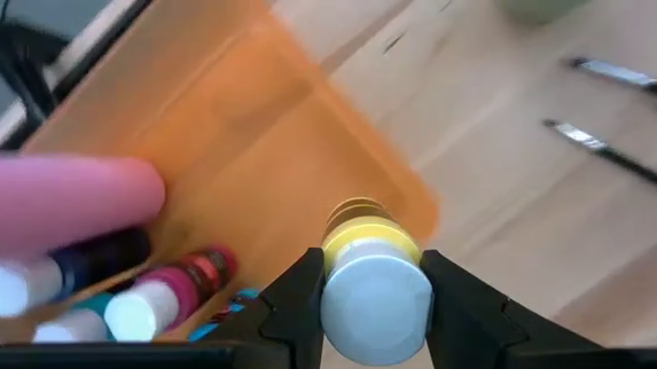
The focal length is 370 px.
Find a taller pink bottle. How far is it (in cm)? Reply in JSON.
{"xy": [49, 201], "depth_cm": 17.4}
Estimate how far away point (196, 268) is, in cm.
22.1
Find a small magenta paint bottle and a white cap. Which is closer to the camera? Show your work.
Small magenta paint bottle: at (173, 288), depth ≈ 19.6 cm
White cap: at (141, 313), depth ≈ 17.5 cm
Compare the depths: 17.5 < 19.6
Closer: white cap
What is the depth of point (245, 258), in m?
0.272
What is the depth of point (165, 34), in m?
0.206
